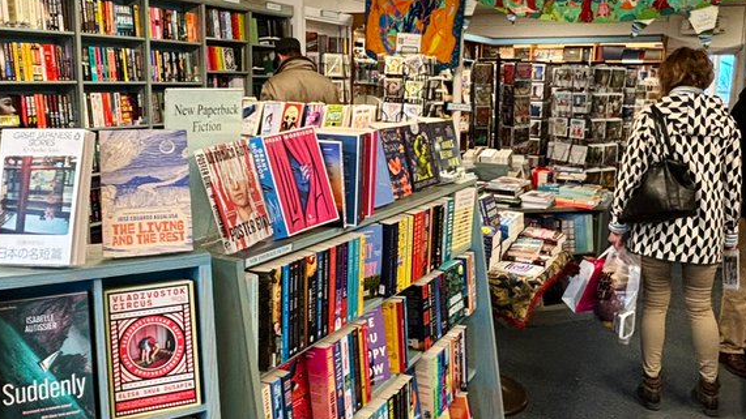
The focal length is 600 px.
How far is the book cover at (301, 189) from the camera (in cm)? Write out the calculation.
Edges: (282, 133), (307, 230)
Actual span ≈ 25.2 cm
Apparent span = √((307 − 282)² + (230 − 133)²) = 100 px
Distance from the camera = focal length × actual span / apparent span = 600 × 25.2 / 100 = 151.2 cm
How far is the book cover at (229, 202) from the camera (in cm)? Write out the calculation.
Edges: (218, 143), (252, 247)
Actual span ≈ 24.3 cm
Apparent span = √((252 − 218)² + (247 − 143)²) = 109 px
Distance from the camera = focal length × actual span / apparent span = 600 × 24.3 / 109 = 133.8 cm
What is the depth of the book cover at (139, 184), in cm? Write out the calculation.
Edges: (145, 128), (145, 255)
Actual span ≈ 25.3 cm
Apparent span = 255 − 128 = 127 px
Distance from the camera = focal length × actual span / apparent span = 600 × 25.3 / 127 = 119.5 cm
